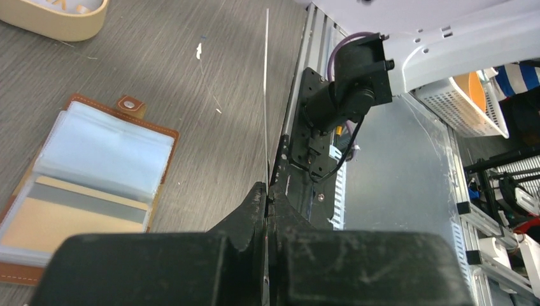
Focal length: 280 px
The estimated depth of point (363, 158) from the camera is 49.9 centimeters.
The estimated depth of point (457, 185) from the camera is 70.6 centimeters.
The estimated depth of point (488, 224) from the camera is 68.1 centimeters.
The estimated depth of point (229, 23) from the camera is 42.4 centimeters.
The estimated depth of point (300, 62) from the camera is 49.8 centimeters.
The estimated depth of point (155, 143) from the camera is 27.4 centimeters.
